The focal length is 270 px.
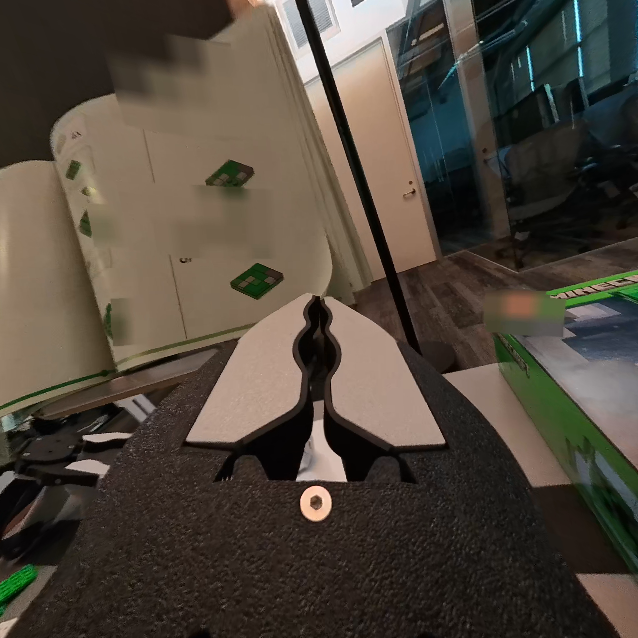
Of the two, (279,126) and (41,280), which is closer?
(279,126)

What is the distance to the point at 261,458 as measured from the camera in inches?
2.62

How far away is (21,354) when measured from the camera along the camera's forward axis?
0.17 metres

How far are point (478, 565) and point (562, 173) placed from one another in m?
3.06

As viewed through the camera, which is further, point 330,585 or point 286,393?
point 286,393

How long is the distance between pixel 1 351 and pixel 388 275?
1.26 m

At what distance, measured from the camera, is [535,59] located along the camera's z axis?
3.73 metres

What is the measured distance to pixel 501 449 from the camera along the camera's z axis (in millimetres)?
62

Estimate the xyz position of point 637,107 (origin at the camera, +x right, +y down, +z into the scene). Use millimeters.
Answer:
(2562, -1700, 2151)

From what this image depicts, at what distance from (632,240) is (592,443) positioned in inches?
108.90

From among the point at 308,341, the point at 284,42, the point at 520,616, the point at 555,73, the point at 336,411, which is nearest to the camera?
the point at 520,616

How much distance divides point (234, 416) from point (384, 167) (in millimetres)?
3661

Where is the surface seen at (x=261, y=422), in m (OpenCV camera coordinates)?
(-0.015, 0.026, 0.068)

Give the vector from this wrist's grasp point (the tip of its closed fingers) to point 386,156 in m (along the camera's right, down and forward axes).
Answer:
(0.788, -1.878, 2.963)

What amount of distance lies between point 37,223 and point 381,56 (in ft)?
12.44

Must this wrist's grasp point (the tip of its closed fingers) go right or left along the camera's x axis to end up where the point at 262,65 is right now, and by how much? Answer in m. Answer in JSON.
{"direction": "left", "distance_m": 0.034}

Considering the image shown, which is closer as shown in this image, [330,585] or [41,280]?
[330,585]

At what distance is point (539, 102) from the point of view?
3.79 meters

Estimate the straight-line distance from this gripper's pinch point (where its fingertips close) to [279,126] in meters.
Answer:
0.11

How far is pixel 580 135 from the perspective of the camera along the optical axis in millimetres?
2172

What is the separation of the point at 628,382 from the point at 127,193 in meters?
0.31

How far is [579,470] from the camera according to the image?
15.7cm

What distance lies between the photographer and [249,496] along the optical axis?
5.0cm

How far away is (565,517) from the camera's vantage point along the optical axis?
164 mm

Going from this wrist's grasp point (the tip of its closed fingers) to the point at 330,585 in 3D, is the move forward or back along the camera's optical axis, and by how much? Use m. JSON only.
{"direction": "back", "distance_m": 0.103}

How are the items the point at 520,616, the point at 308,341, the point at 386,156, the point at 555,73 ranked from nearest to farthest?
the point at 520,616 → the point at 308,341 → the point at 386,156 → the point at 555,73

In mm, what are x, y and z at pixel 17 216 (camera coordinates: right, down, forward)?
(-214, -73, 190)
